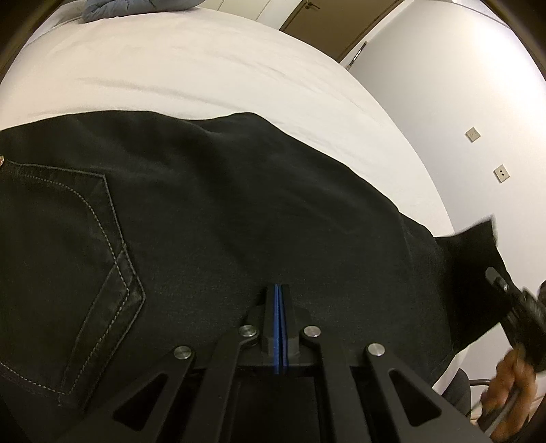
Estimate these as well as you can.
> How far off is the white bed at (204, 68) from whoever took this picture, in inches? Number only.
7.7
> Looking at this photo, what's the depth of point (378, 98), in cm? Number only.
150.2
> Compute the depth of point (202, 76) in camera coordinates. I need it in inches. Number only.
7.3
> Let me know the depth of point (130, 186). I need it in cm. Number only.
10.0
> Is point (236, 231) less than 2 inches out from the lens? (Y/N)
N
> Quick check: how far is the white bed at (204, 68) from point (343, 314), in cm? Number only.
30.3
